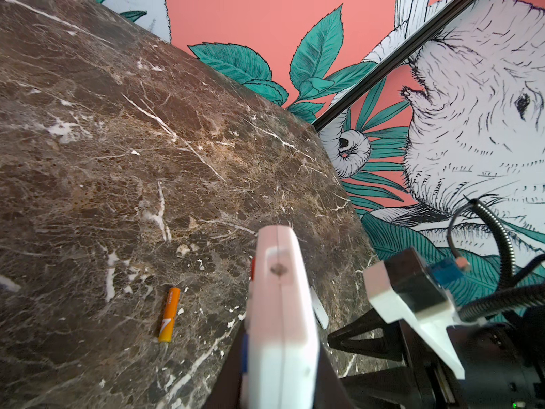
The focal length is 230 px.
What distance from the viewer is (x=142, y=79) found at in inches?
13.10

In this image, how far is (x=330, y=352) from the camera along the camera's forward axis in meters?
0.07

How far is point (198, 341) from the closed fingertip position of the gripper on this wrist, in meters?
0.17

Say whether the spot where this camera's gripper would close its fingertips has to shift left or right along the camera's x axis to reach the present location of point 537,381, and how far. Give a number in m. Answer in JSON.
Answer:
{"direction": "right", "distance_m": 0.191}

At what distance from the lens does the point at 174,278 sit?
241 millimetres

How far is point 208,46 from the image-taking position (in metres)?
0.50

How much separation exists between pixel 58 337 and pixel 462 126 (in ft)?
2.89

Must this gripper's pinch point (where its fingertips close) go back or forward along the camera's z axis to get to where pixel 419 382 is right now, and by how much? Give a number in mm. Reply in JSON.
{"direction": "forward", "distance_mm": 82}

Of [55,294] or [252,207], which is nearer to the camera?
[55,294]

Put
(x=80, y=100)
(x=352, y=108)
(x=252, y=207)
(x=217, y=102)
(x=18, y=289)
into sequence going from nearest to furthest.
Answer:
(x=18, y=289)
(x=80, y=100)
(x=252, y=207)
(x=217, y=102)
(x=352, y=108)

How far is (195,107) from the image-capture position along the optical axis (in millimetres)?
391

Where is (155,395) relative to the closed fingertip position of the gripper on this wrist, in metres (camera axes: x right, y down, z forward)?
(-0.094, 0.095, 0.094)

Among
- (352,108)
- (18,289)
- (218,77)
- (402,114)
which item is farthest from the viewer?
(352,108)

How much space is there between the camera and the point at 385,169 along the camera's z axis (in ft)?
2.49

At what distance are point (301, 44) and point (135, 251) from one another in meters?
0.60

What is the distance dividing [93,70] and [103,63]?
0.02 metres

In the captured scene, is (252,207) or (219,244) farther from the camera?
(252,207)

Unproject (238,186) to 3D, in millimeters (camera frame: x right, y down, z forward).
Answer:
(-56, -28, 380)

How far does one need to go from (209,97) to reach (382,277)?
41.2 centimetres

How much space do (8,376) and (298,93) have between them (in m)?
0.77

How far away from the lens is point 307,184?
1.894 feet

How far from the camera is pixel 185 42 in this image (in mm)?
474

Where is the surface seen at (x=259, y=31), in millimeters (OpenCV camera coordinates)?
(-29, -373, 517)

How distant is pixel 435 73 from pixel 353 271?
2.017 feet

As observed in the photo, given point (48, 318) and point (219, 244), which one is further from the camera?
point (219, 244)

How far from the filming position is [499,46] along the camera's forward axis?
586 mm

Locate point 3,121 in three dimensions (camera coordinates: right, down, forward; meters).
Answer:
(-0.230, -0.067, 0.196)
